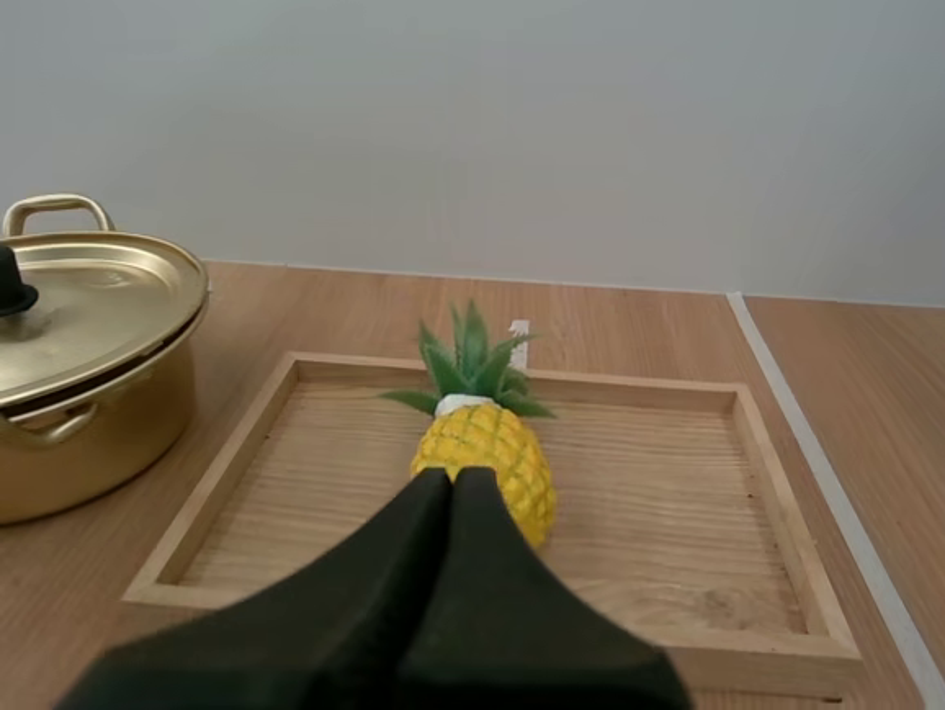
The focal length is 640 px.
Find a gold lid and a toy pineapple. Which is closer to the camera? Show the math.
Gold lid: at (118, 292), depth ≈ 31.0 cm
Toy pineapple: at (478, 403), depth ≈ 27.4 cm
Comparison: 27.4 < 31.0
Closer: toy pineapple
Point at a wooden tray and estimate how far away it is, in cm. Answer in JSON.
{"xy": [680, 534], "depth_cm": 27.9}
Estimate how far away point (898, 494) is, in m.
0.317
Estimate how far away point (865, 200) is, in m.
0.451
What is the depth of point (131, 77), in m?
0.422
